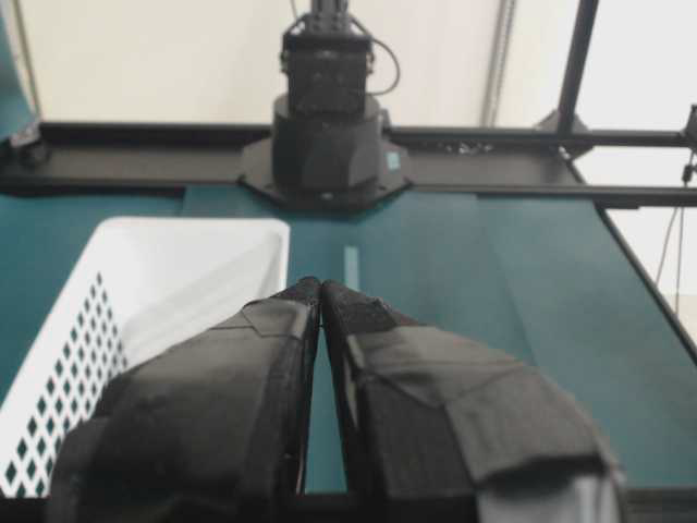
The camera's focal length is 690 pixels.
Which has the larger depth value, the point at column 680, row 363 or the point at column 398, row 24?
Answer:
the point at column 398, row 24
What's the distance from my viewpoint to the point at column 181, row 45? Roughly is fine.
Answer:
133 cm
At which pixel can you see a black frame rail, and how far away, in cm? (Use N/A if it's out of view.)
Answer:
column 513, row 140, 96 cm
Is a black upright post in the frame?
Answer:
yes
